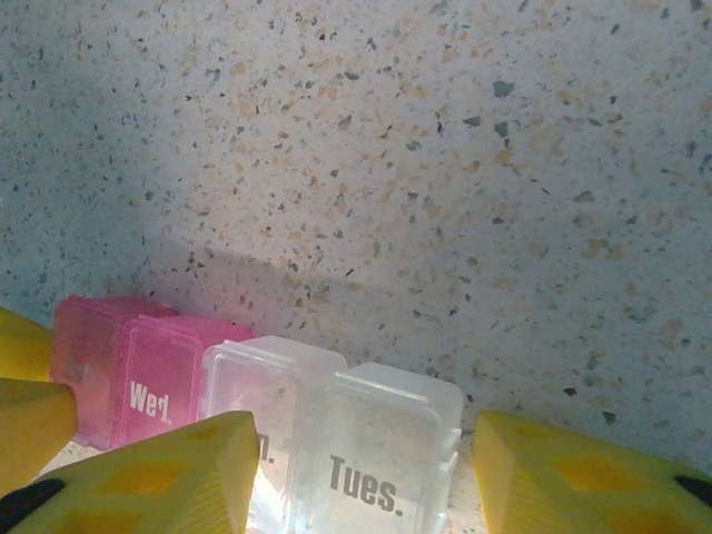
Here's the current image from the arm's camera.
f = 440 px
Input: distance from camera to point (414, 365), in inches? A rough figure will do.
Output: 4
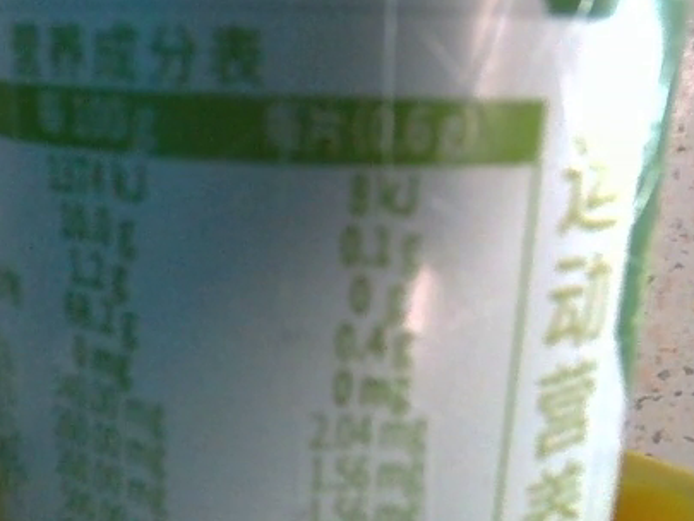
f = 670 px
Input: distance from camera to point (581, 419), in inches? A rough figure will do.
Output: 2
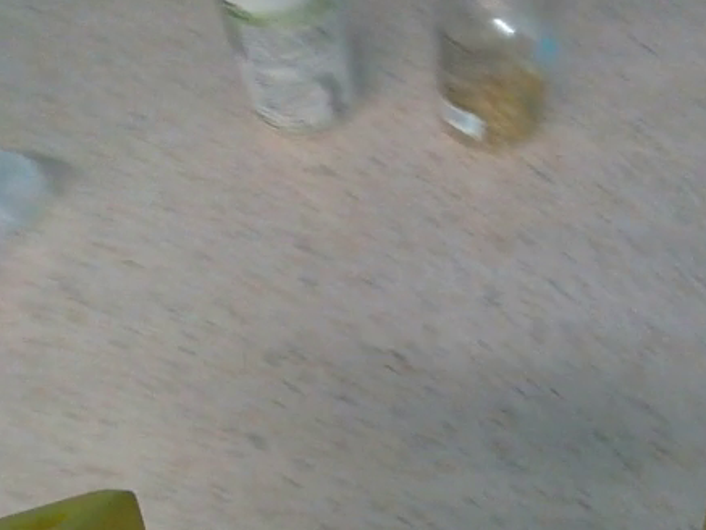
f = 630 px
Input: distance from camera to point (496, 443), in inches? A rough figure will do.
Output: 8
